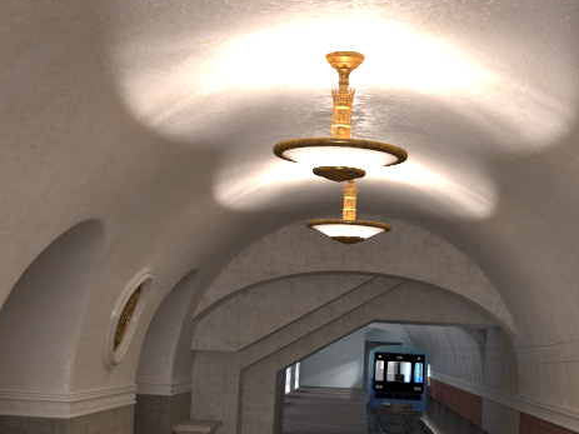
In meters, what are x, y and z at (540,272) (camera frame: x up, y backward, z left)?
(-0.66, -13.23, -3.01)

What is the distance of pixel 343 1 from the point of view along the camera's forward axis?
7111mm

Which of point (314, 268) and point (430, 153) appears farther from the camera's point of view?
point (314, 268)

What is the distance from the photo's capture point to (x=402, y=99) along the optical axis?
31.4 feet

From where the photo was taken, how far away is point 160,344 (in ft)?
56.5

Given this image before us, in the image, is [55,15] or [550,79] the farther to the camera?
[550,79]

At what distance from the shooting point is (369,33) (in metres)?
7.75

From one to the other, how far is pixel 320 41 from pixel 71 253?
13.0 ft

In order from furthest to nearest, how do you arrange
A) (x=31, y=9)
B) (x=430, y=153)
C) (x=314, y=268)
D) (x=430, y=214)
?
(x=314, y=268) > (x=430, y=214) > (x=430, y=153) > (x=31, y=9)

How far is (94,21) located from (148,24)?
50 cm

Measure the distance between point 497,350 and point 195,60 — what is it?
49.5 feet

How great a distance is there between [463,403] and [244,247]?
12.7 m

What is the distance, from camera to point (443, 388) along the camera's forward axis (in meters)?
35.5

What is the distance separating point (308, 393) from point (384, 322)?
2452cm

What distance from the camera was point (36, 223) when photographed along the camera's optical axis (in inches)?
338

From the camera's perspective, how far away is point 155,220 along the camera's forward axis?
1177cm

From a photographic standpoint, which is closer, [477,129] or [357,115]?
[477,129]

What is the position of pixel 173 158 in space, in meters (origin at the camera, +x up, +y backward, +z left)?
(0.53, -10.18, 1.06)

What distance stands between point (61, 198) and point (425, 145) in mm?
4114

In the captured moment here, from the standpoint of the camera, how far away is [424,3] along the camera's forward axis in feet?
22.7

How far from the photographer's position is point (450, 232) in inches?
647

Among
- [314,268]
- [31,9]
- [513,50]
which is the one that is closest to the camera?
[31,9]

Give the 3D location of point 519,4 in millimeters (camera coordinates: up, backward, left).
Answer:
(1224, -6411, -1327)
